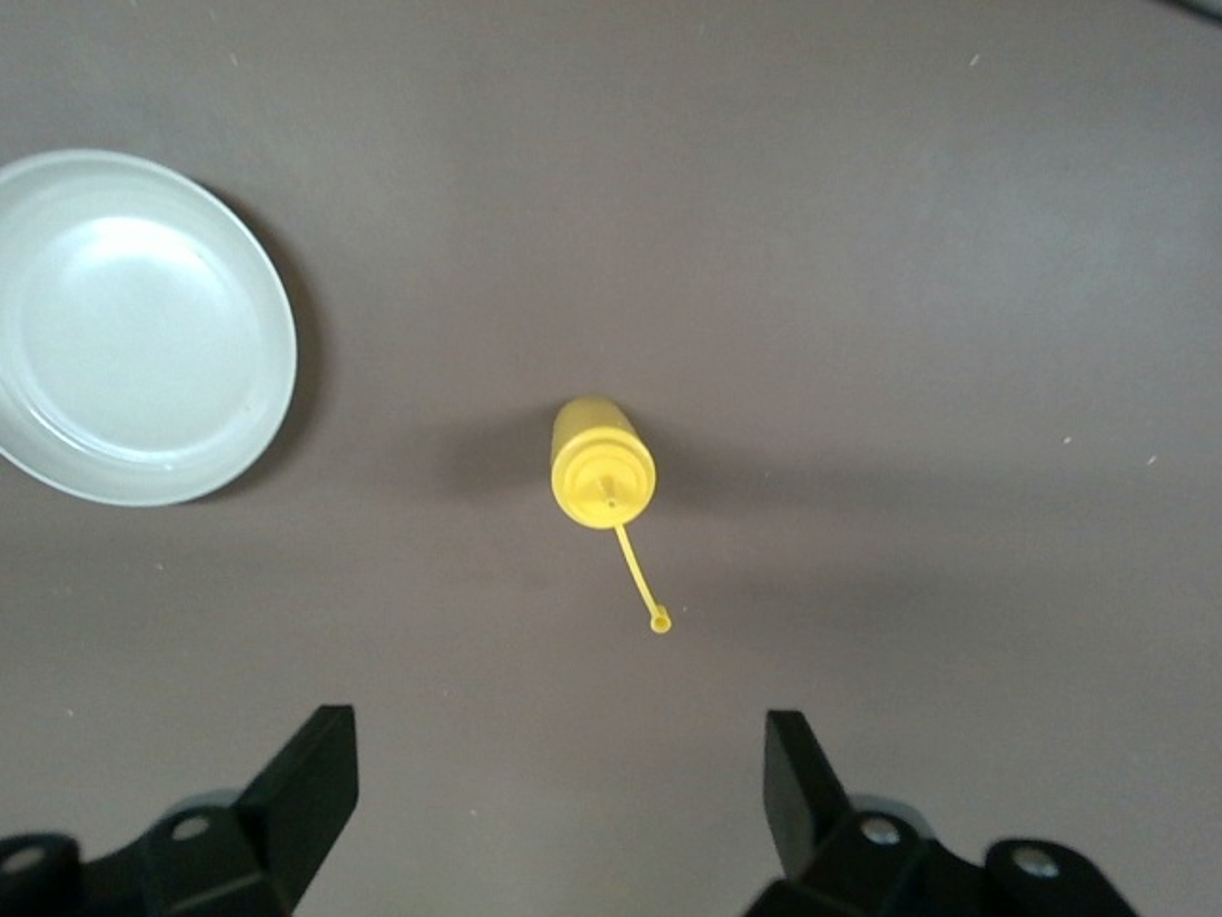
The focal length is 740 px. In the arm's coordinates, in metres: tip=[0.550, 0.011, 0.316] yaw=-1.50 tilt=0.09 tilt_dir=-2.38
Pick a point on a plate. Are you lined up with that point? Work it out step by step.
Plate: at (149, 344)
Where the gripper would land: (563, 461)
Error right in the image ≈ -0.248 m
Error up in the image ≈ 0.078 m
Image right, in the arm's axes = (cos(yaw), sin(yaw)) = (cos(-1.50), sin(-1.50)) = (0.071, -0.997)
Image up, in the arm's axes = (-sin(yaw), cos(yaw)) = (0.997, 0.071)
Move = error right · image right + error up · image up = -0.248 · (0.071, -0.997) + 0.078 · (0.997, 0.071) = (0.060, 0.253) m
Goal = tip + move = (0.550, 0.011) + (0.060, 0.253) = (0.610, 0.264) m
Length of the move = √(0.060² + 0.253²) = 0.260 m
Lined up (within 0.02 m)? 0.260 ≥ 0.02, so no
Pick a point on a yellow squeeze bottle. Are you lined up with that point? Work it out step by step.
Yellow squeeze bottle: at (604, 476)
Where the gripper would land: (563, 461)
Error right in the image ≈ 0.018 m
Error up in the image ≈ 0.022 m, after correcting for the viewing angle (in raw pixels, the point is below the landing spot)
Image right, in the arm's axes = (cos(yaw), sin(yaw)) = (cos(-1.50), sin(-1.50)) = (0.071, -0.997)
Image up, in the arm's axes = (-sin(yaw), cos(yaw)) = (0.997, 0.071)
Move = error right · image right + error up · image up = 0.018 · (0.071, -0.997) + 0.022 · (0.997, 0.071) = (0.023, -0.016) m
Goal = tip + move = (0.550, 0.011) + (0.023, -0.016) = (0.573, -0.005) m
Length of the move = √(0.023² + (-0.016)²) = 0.028 m
Lined up (within 0.02 m)? 0.028 ≥ 0.02, so no
